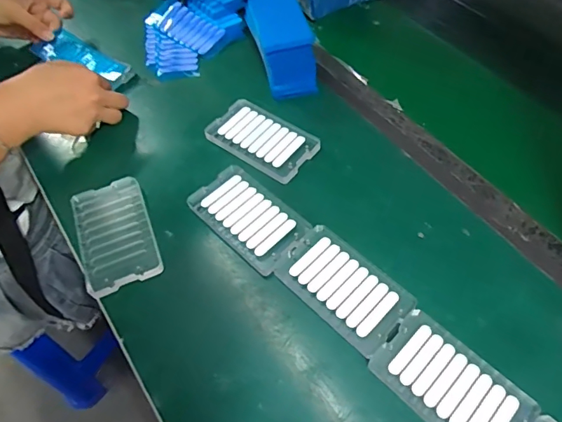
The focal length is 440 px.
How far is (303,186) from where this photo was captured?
1.570 ft

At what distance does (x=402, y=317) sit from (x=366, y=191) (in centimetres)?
14.5

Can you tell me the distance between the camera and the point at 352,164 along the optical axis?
0.493 meters

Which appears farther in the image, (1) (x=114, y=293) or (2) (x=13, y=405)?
(2) (x=13, y=405)

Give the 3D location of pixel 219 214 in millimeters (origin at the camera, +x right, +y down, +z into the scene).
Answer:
(-62, 4, 464)

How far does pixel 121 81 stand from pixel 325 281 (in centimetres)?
39.1

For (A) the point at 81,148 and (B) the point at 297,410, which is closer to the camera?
(B) the point at 297,410

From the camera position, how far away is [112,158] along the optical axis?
547 millimetres

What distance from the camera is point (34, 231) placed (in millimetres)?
701

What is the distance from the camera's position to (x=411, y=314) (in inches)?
15.12

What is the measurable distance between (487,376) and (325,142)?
296 millimetres

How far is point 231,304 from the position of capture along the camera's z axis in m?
0.416

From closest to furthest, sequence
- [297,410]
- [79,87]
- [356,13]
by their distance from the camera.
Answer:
[297,410]
[79,87]
[356,13]

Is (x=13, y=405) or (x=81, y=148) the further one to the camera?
(x=13, y=405)

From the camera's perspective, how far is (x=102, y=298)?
433 millimetres

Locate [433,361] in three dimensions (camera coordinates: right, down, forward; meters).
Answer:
(0.126, 0.124, 0.358)

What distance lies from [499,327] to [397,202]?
155 mm

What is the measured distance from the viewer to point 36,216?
2.287 ft

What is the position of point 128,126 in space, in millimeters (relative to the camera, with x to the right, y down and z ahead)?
(-187, -105, 570)

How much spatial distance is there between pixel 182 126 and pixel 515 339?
44.5 cm

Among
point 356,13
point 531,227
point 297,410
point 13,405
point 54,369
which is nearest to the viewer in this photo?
point 297,410

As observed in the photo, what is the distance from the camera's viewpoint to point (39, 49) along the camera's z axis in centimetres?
63.9

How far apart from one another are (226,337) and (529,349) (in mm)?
266
